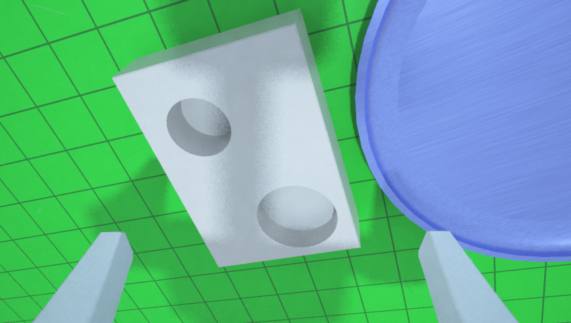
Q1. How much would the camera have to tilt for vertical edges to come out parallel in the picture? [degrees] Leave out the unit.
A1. 56

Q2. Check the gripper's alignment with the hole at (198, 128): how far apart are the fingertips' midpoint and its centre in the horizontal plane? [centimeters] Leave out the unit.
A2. 3.6

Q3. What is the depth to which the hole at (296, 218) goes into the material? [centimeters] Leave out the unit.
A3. 1.1

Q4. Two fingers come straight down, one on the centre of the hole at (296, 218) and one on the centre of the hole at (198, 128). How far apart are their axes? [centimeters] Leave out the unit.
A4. 5.4

